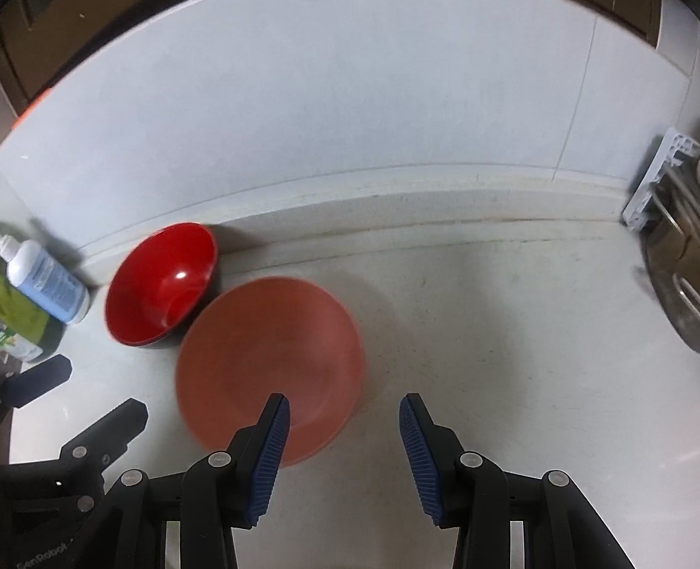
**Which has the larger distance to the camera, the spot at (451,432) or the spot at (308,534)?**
I'd go with the spot at (308,534).

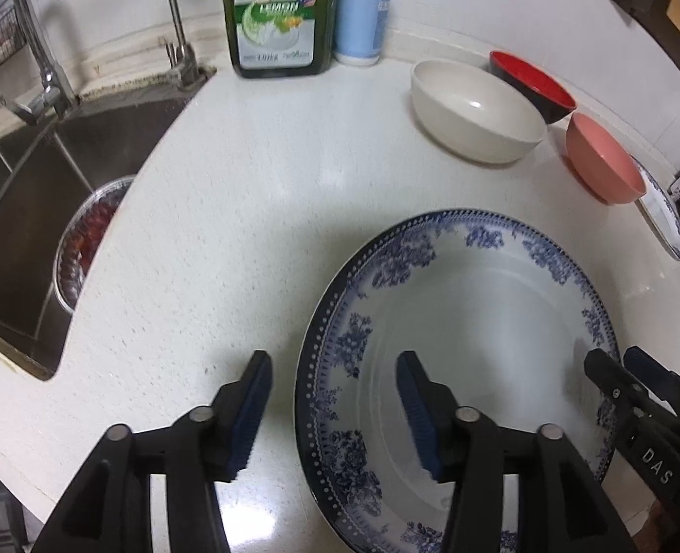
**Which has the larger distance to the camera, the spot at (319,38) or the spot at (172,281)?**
I'd go with the spot at (319,38).

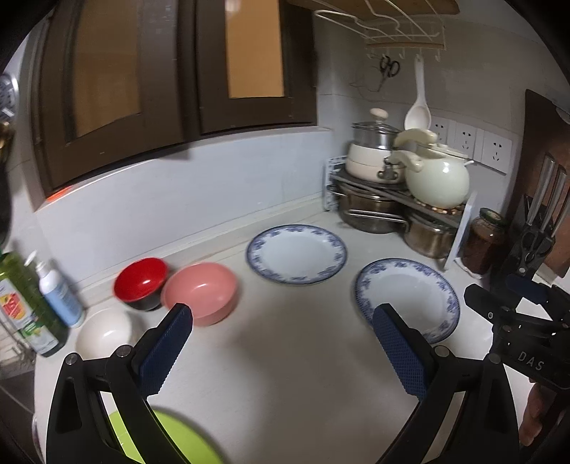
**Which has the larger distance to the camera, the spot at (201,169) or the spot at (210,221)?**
I'd go with the spot at (210,221).

